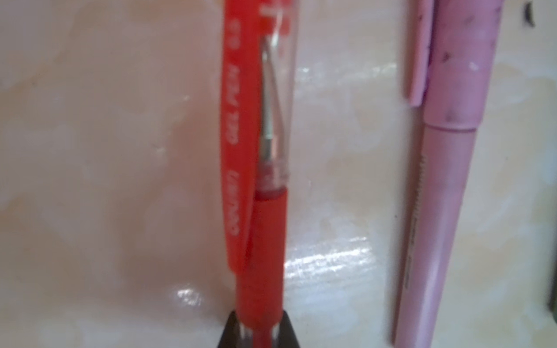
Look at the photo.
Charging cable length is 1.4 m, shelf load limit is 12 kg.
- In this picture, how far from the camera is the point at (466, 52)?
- Roughly 72 millimetres.
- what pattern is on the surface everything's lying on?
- It has a soft, marble-like mottled pattern.
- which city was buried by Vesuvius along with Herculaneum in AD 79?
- Pompeii was buried in that eruption.
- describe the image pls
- A blurry close-up of a red gel pen with a clear cap next to a capped pink pen on a shiny cream surface, with dark gripper tips at the bottom edge.
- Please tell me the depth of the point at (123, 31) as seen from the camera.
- Roughly 67 millimetres.
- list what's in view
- red gel pen, pink pen, cream surface, dark gripper tips
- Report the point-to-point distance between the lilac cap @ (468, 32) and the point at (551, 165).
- Roughly 58 millimetres.
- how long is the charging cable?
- 1.4 m
